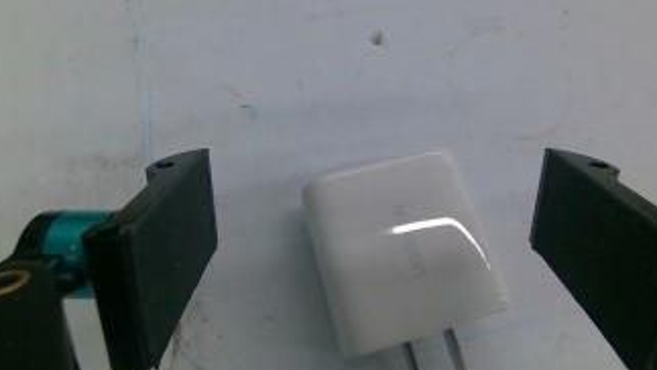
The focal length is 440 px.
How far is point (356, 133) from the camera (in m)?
0.159
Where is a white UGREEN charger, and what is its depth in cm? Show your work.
Location: (409, 277)
Edge pixels: (328, 298), (488, 257)
Apparent size = √((488 - 328)² + (298 - 257)²) = 165 px
Actual size ≈ 4.5 cm
Depth = focal length × actual size / apparent size = 440 × 4.5 / 165 = 12.0 cm
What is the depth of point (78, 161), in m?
0.148
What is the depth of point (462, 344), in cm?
13.6
